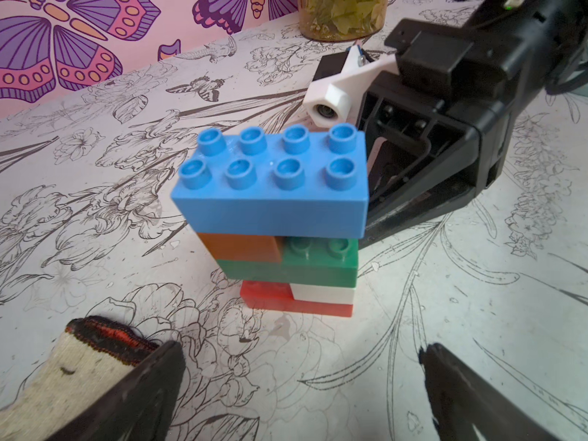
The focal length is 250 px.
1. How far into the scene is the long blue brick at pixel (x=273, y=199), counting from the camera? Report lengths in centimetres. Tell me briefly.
Somewhere near 7.5 cm.
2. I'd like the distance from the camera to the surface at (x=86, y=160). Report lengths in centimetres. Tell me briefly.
It's 28.2 cm away.
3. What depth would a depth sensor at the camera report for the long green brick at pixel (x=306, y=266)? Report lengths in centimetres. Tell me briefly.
It's 10.6 cm away.
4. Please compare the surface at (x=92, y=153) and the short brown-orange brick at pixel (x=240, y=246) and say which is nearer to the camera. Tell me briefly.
Pretty sure it's the short brown-orange brick at pixel (x=240, y=246).
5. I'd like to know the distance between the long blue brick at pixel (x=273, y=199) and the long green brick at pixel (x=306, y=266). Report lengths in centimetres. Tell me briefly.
roughly 4.1 cm
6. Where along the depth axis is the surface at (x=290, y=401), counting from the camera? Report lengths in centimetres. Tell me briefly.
It's 12.8 cm away.
